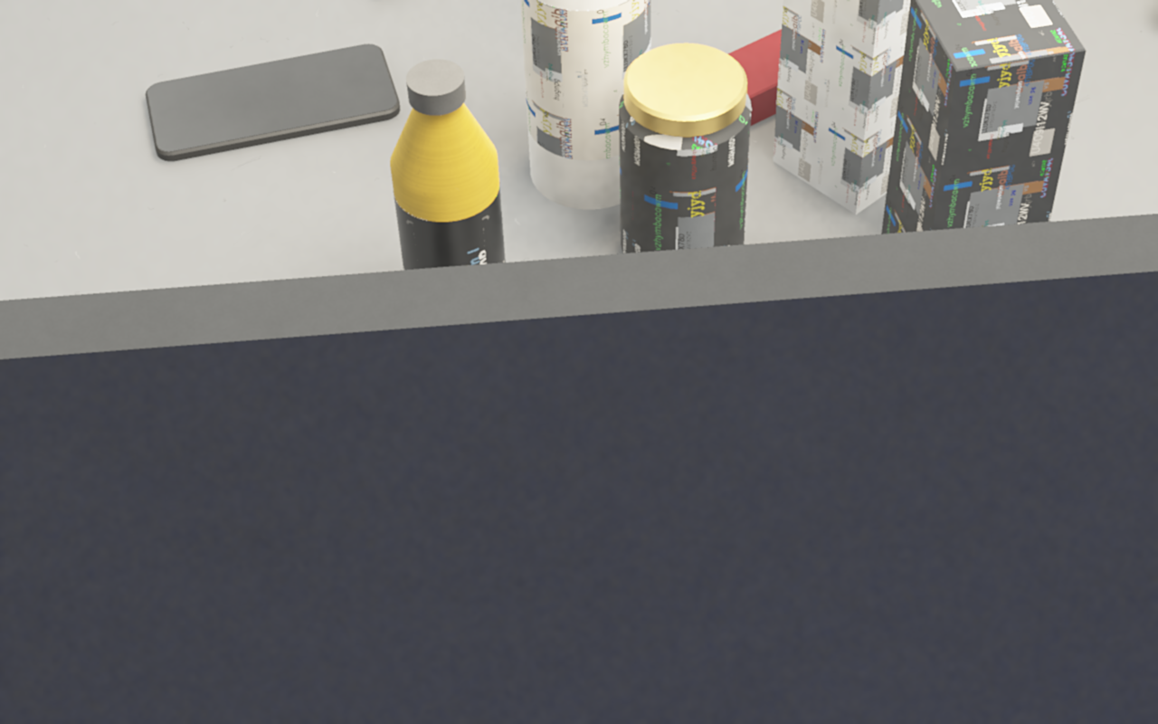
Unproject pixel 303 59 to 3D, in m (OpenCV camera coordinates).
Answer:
(-0.185, -0.203, 1.262)

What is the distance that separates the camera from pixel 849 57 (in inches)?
42.57

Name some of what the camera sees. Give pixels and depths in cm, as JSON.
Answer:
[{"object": "jar", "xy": [683, 149], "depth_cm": 103.4}, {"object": "box", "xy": [981, 114], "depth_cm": 96.3}]

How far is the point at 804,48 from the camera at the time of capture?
1.108 metres

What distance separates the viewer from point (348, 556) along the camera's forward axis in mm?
507

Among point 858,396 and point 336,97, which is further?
point 336,97

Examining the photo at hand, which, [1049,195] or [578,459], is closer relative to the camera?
[578,459]

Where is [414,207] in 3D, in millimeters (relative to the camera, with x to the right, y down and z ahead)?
(-87, -82, 997)

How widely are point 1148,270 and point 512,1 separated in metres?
0.911

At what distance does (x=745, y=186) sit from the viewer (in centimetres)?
108.6

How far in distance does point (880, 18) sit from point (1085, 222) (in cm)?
60.6

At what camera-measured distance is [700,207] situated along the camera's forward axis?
3.498ft

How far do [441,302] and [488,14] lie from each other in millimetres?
883

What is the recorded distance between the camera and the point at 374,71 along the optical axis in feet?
4.104

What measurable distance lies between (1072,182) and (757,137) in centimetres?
19.9

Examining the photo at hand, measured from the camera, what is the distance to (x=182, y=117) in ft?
4.015

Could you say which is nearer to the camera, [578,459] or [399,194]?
[578,459]

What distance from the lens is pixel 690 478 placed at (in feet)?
1.625
